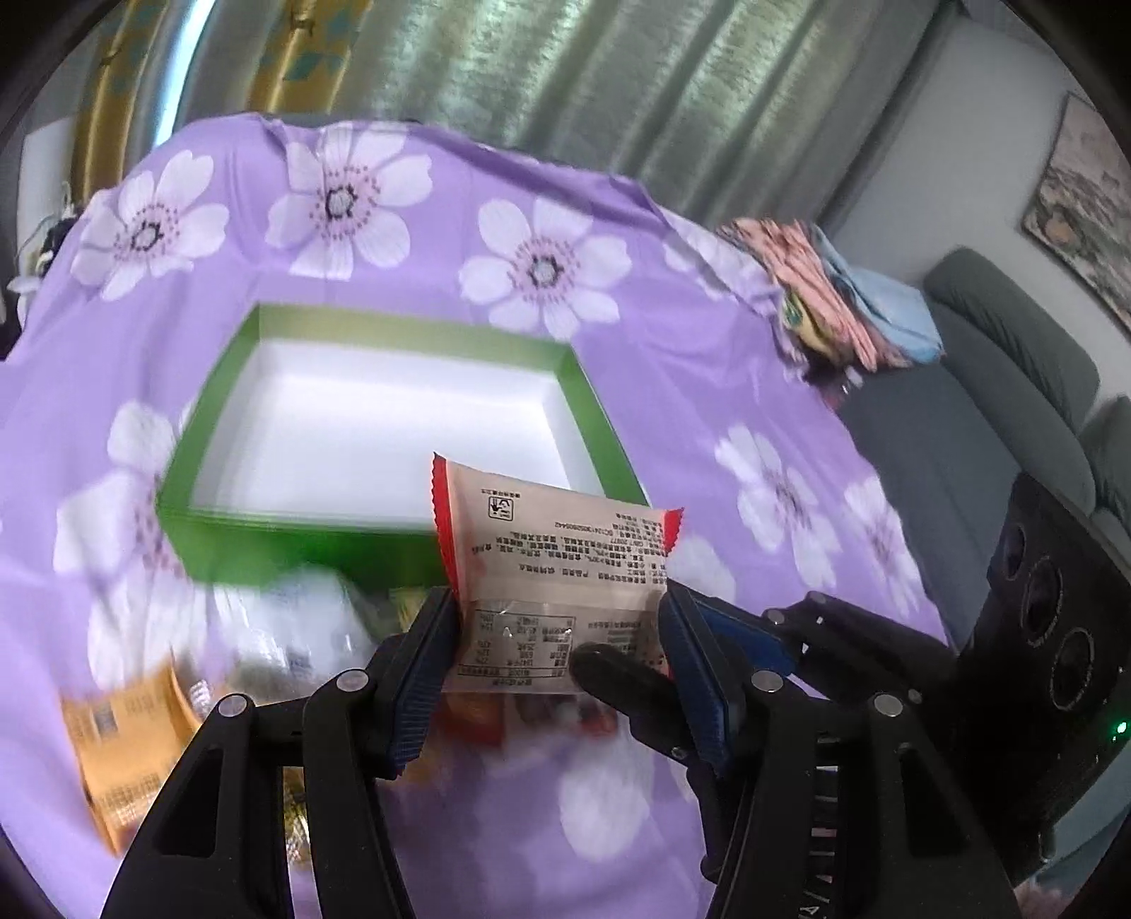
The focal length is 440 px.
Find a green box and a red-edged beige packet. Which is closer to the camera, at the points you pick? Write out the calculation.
Green box: pixel (221, 543), depth ~ 15.7 cm
Red-edged beige packet: pixel (548, 569), depth ~ 12.3 cm
Comparison: 12.3 < 15.7
Closer to the camera: red-edged beige packet
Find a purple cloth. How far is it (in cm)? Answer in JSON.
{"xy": [422, 221], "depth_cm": 46.8}
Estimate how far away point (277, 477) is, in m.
0.247
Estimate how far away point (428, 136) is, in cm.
41.1
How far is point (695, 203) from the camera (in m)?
0.976
